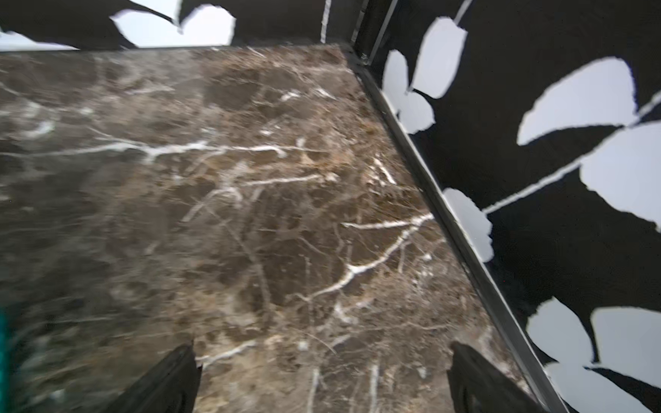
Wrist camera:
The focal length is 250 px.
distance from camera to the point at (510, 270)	335 mm
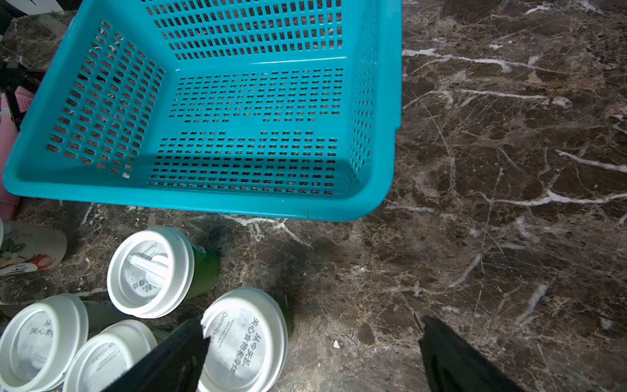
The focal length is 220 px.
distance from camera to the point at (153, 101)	320 mm
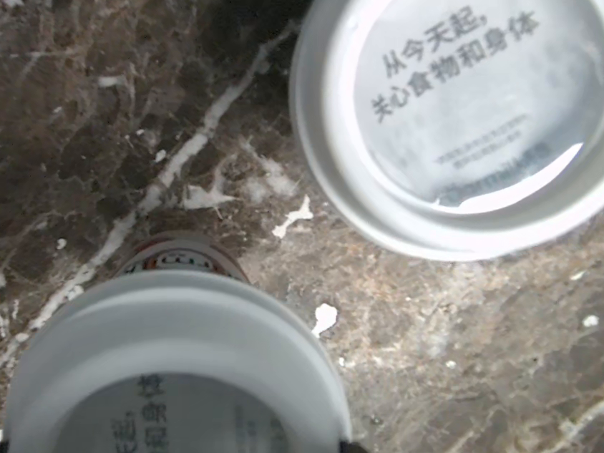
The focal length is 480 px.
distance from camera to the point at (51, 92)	168 mm
